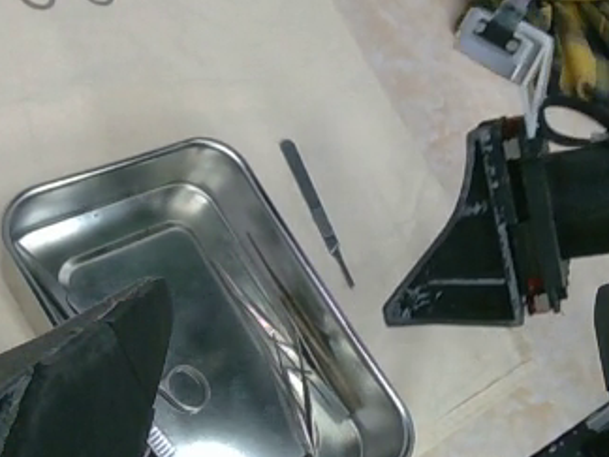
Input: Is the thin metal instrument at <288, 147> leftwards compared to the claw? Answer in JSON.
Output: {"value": true}
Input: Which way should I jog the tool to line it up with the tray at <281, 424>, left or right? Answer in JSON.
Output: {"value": "left"}
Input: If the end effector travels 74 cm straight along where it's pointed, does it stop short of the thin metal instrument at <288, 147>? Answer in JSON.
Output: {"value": false}
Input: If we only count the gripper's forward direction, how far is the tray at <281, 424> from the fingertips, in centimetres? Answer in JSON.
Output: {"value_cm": 10.4}
